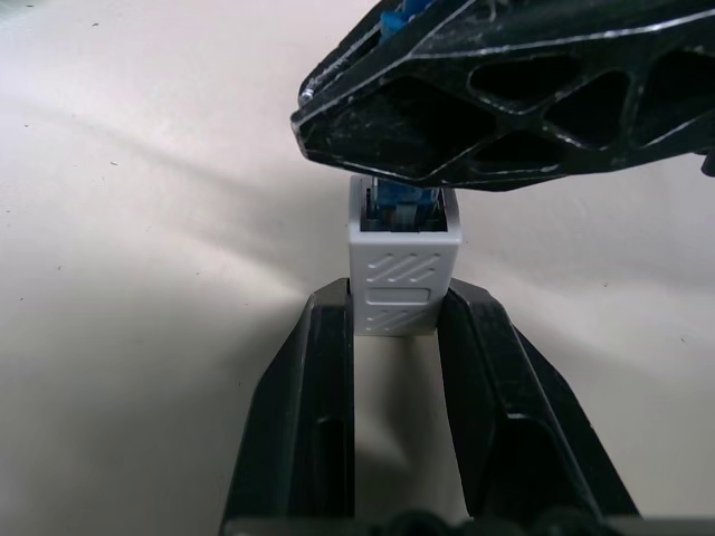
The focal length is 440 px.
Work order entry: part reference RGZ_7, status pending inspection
1. Which is farther from the spot the photo was taken from, point x=511, y=328 or point x=56, y=305?
point x=56, y=305
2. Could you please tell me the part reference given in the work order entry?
The part reference is RGZ_7.
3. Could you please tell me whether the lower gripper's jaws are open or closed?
Closed around an object
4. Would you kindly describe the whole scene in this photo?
Two black gripper jaws reach up from the bottom of the photo and hold a small, light-coloured plastic piece with ridged markings and a blue part in its opening. Another black tool with cut-out openings comes in from the upper right, just above the piece. The background is a pale surface with scattered dark specks and soft shadows.
